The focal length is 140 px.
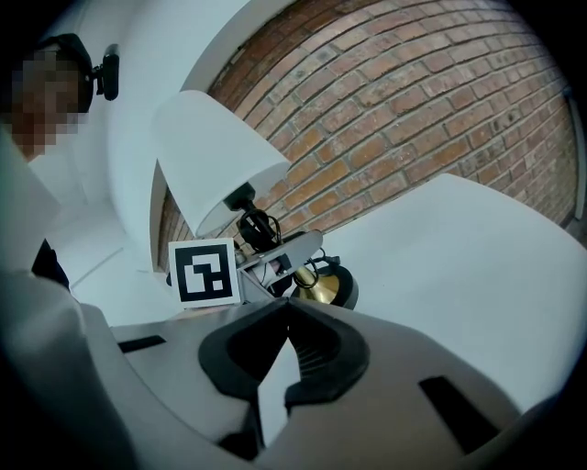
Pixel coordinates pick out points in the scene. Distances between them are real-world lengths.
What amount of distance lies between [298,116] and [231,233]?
0.572m

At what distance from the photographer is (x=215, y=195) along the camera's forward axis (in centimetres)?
11.2

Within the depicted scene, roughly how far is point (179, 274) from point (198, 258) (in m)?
0.024

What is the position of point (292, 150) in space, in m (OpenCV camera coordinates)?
(-0.004, -0.251, 0.384)

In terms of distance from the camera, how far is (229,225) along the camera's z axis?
0.633 m

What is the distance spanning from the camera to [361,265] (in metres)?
0.246

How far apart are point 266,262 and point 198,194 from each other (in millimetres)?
103

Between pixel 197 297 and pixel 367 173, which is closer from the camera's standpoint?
pixel 197 297

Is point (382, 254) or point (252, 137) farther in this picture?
point (382, 254)

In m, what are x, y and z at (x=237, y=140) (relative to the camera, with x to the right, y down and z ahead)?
(-0.057, -0.092, 0.119)

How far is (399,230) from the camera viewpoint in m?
0.243

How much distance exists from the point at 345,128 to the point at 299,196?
0.244 meters

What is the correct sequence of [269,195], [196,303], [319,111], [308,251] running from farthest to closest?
[269,195] → [319,111] → [308,251] → [196,303]

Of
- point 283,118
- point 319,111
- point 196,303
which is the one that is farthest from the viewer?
point 283,118

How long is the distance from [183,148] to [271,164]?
10.0cm

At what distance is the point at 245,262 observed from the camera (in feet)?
0.479

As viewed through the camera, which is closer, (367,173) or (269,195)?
(367,173)

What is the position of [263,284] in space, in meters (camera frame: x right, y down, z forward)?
(-0.035, 0.060, 0.155)

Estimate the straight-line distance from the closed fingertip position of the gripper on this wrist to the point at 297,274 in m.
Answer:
0.107

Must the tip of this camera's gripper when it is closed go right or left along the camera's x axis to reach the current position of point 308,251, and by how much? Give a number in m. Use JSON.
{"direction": "right", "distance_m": 0.027}

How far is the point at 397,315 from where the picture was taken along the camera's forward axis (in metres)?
0.129

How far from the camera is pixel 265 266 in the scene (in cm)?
15.7

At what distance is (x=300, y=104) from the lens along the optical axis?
1.013 ft

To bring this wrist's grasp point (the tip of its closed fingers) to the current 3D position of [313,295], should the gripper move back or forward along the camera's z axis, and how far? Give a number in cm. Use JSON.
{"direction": "forward", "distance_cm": 10.2}

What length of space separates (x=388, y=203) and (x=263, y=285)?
39.9cm

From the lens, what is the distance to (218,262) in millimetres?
120

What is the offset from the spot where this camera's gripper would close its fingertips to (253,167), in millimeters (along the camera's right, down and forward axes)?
(-29, -113, 11)
